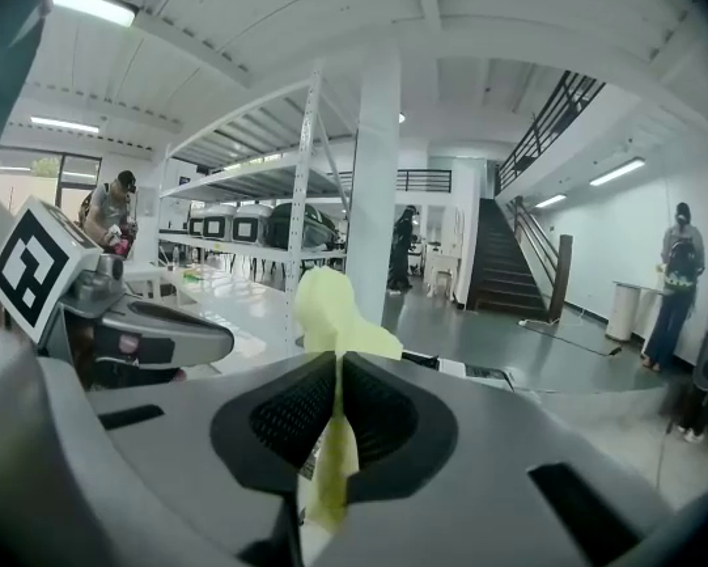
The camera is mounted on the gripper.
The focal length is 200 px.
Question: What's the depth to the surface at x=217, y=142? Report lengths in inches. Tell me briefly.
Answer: Roughly 44.9in.

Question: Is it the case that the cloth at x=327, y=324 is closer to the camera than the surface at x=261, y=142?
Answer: yes

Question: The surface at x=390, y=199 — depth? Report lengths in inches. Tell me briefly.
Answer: That's 44.2in.

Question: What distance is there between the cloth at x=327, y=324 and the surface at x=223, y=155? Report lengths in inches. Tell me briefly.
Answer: Best guess: 84.7in.

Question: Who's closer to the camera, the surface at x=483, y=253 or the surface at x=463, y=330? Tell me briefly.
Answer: The surface at x=463, y=330 is the nearer one.

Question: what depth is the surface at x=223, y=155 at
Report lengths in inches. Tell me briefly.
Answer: Roughly 55.2in from the viewpoint.

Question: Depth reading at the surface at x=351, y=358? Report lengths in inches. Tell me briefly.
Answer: Somewhere near 4.1in.

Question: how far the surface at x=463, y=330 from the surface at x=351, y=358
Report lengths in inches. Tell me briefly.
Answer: Approximately 103.8in.

